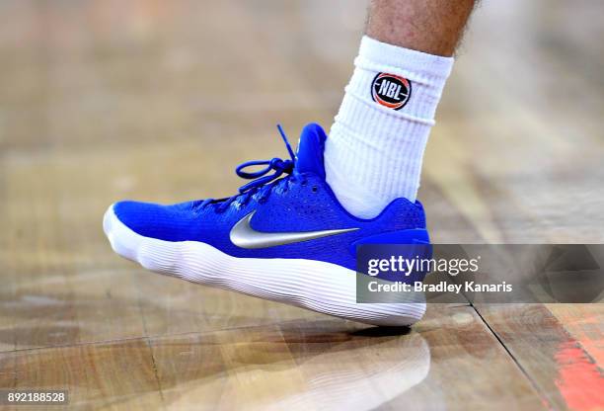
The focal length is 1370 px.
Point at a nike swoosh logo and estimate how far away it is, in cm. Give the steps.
Pixel: (272, 238)
Edges: (229, 235), (356, 229)
Apparent span = sqrt((356 - 229)**2 + (235 - 229)**2) = 127 px
Real span ~ 12.1 cm
Distance = focal length * real span / apparent span = 1370 * 12.1 / 127 = 130.5 cm
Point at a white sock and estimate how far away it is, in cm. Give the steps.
Pixel: (384, 126)
Edges: (356, 215), (408, 49)
Apparent span = sqrt((408 - 356)**2 + (215 - 49)**2) = 174 px
Real span ~ 16.4 cm
Distance = focal length * real span / apparent span = 1370 * 16.4 / 174 = 129.1 cm
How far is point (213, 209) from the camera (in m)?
1.330
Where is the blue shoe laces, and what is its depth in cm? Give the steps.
Pixel: (260, 180)
Edges: (200, 207), (295, 155)
Apparent span = sqrt((295 - 200)**2 + (207 - 155)**2) = 108 px
Real span ~ 10.5 cm
Distance = focal length * real span / apparent span = 1370 * 10.5 / 108 = 133.2 cm
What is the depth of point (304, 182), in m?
1.300
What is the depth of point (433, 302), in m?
1.362
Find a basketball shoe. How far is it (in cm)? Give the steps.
Pixel: (271, 236)
Edges: (103, 224), (425, 242)
Apparent span = sqrt((425 - 103)**2 + (242 - 224)**2) = 323 px
Real span ~ 30.8 cm
Distance = focal length * real span / apparent span = 1370 * 30.8 / 323 = 130.6 cm
